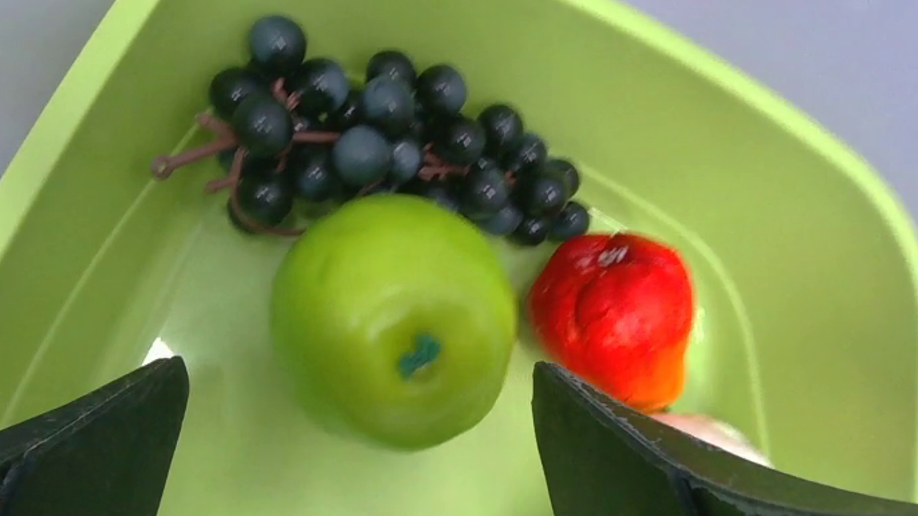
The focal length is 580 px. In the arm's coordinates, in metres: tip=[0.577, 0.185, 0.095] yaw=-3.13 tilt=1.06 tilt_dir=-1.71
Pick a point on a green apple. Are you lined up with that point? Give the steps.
Green apple: pixel (391, 290)
Where the gripper would land if lowered vertically: (347, 375)
Offset right in the image ≈ 0.009 m
Offset up in the image ≈ 0.023 m
Image right, in the arm's axes = (cos(yaw), sin(yaw)) = (cos(-3.13), sin(-3.13)) = (-1.000, -0.012)
Image up, in the arm's axes = (-sin(yaw), cos(yaw)) = (0.012, -1.000)
Move = offset right × image right + offset up × image up = 0.009 × (-1.000, -0.012) + 0.023 × (0.012, -1.000) = (-0.009, -0.023) m
New position = tip + move = (0.577, 0.185) + (-0.009, -0.023) = (0.568, 0.162) m
Length of the move = √((-0.009)² + (-0.023)²) = 0.025 m
Lined up (within 0.02 m)? 0.025 ≥ 0.02, so no
